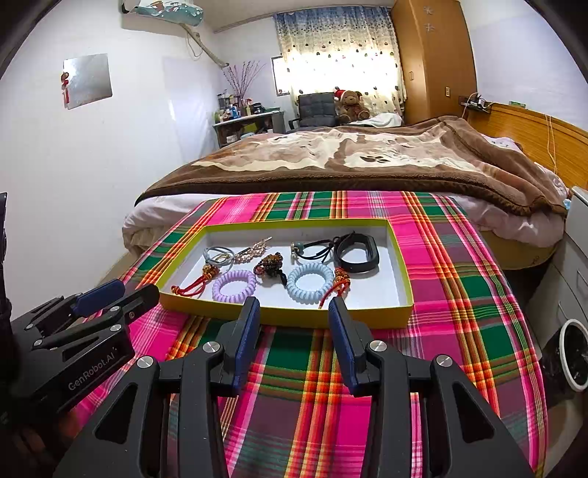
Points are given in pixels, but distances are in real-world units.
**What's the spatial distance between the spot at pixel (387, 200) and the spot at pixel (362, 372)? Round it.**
I get 15 in.

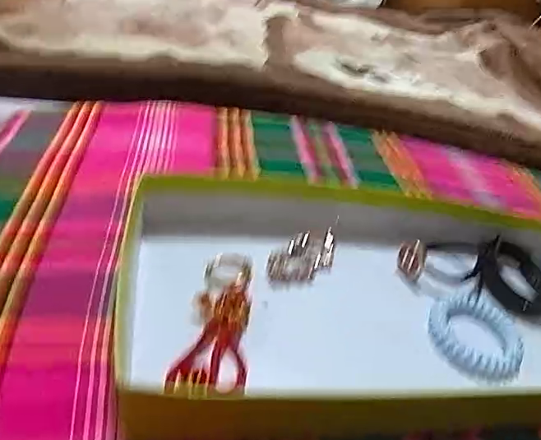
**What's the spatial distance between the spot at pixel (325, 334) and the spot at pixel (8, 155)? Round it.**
I get 10 in.

